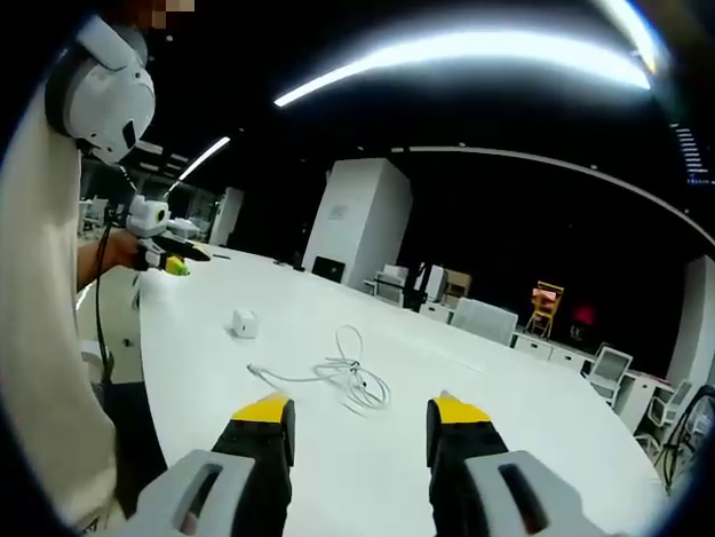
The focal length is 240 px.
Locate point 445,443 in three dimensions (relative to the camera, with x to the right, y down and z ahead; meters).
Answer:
(0.031, 0.060, 0.064)

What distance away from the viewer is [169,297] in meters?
0.356

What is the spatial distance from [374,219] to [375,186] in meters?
0.452

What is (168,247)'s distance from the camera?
0.391 m

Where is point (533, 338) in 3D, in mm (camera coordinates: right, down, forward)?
(1669, 634, 1773)

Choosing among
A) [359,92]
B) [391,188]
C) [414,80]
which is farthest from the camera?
[391,188]

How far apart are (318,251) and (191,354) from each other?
3176 millimetres

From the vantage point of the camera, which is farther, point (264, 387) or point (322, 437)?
point (264, 387)

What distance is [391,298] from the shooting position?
278.6cm

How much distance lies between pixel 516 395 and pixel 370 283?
8.681ft

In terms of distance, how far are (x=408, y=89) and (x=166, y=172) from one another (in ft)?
18.126

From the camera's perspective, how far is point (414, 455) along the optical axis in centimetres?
17.2

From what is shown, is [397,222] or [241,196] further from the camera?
[241,196]

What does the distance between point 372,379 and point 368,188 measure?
3.067 metres

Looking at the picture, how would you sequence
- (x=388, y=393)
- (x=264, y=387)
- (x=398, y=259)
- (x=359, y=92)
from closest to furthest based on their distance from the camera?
(x=264, y=387)
(x=388, y=393)
(x=359, y=92)
(x=398, y=259)

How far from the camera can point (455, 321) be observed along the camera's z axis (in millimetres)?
1549

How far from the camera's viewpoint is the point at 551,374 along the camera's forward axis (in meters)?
0.577

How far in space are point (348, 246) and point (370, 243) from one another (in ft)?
1.020

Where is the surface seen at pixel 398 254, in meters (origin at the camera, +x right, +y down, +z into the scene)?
(0.655, -0.220, 3.819)

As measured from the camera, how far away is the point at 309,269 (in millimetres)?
3390

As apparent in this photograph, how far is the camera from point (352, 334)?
21.03 inches

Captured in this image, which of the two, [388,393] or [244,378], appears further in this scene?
[388,393]

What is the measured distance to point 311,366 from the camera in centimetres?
31.4
